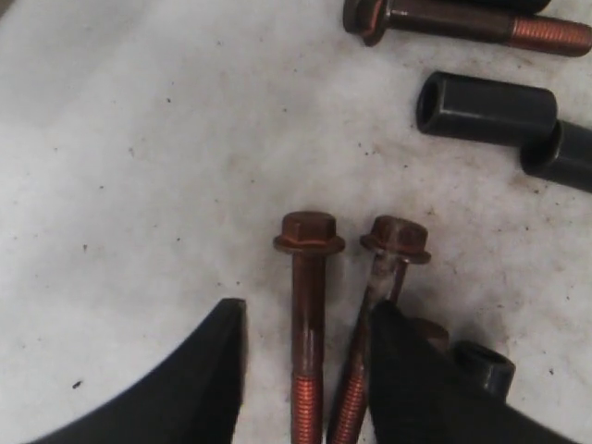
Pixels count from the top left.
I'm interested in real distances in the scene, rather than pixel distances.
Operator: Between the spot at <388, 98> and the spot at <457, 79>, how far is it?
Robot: 2.1 cm
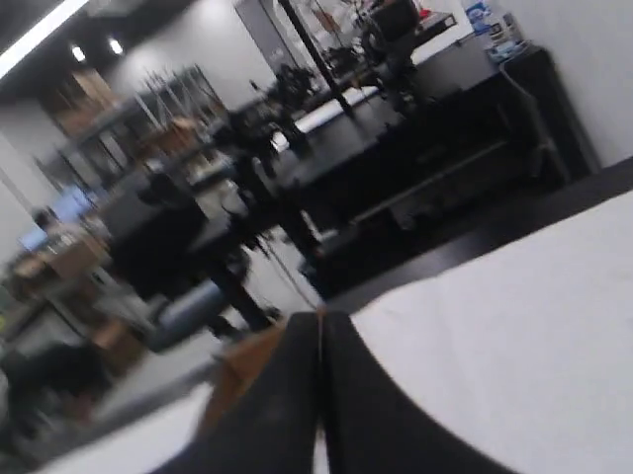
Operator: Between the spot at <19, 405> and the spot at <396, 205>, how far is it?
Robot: 210.5 cm
